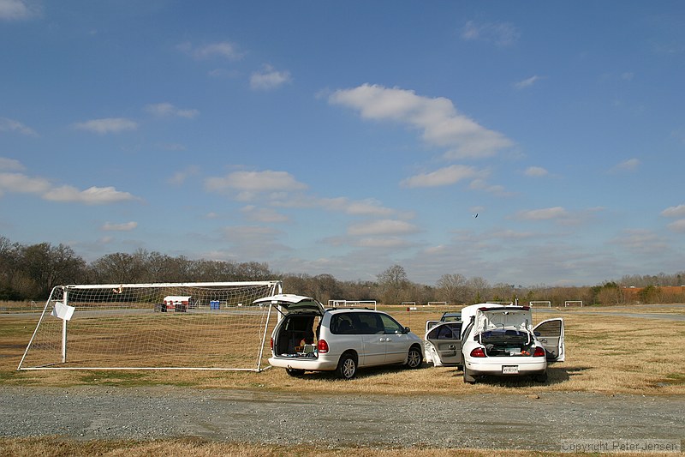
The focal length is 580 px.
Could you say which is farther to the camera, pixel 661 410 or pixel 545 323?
pixel 545 323

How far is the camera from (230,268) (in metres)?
58.3

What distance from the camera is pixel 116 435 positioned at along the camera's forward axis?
299 inches

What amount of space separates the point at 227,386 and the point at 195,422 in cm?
417

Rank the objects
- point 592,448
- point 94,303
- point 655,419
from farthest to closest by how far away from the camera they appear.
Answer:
point 94,303 > point 655,419 > point 592,448

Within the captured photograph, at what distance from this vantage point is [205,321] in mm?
35812

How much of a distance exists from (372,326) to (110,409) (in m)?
6.63

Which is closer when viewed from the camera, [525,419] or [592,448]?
[592,448]

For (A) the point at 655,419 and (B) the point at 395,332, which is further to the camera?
(B) the point at 395,332

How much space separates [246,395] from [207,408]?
1.60m

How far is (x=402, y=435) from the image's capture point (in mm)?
7578

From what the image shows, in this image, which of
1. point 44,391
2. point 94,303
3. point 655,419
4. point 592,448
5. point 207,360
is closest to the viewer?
point 592,448

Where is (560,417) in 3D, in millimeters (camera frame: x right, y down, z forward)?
(3285, 2853, 8688)

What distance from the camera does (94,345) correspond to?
80.3 feet

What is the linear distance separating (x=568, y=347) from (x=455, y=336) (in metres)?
7.56

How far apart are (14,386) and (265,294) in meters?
6.64

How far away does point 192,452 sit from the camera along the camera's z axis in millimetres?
6594

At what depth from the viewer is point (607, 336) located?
26359mm

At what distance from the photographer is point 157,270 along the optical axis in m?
61.6

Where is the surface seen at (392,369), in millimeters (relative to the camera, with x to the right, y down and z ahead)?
(1298, 3662, 14938)

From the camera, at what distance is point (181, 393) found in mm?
11680

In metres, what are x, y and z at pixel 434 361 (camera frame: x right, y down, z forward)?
(2.24, 3.23, 14.02)

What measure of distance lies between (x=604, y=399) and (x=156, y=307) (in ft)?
82.9
